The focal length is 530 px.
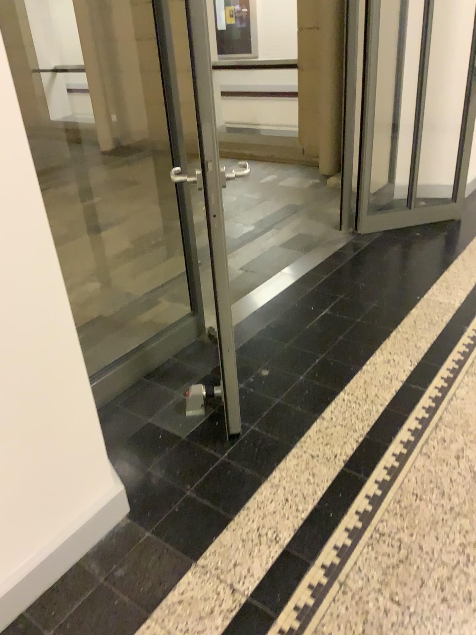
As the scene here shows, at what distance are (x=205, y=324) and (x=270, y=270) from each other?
0.91 m

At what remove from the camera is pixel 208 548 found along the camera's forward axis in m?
1.70

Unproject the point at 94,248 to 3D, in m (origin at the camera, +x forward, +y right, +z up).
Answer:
(2.17, -0.59, 0.26)

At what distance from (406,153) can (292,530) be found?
3.50 metres

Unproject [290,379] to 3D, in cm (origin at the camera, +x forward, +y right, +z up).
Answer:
(246, 25, -32)

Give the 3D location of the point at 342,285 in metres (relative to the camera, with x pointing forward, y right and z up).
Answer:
(3.26, 0.65, 0.16)

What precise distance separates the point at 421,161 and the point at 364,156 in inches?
38.9

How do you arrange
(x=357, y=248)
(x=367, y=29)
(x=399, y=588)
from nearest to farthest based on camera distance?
(x=399, y=588)
(x=367, y=29)
(x=357, y=248)

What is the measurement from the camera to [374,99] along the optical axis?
4102 mm

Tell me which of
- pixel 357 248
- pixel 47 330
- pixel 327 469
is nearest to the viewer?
pixel 47 330

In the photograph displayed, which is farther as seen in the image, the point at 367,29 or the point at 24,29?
the point at 367,29

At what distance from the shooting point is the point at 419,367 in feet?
8.11

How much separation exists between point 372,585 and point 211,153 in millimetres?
1353

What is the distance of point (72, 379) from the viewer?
1509mm

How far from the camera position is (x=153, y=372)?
259 cm

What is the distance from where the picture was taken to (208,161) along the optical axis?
155 centimetres

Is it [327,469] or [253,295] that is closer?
[327,469]

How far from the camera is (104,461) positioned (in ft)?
5.63

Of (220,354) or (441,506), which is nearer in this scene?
(441,506)

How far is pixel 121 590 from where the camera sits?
1.59 metres

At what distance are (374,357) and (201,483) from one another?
1093mm

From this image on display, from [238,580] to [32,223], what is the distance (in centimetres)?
118

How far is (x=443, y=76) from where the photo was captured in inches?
159
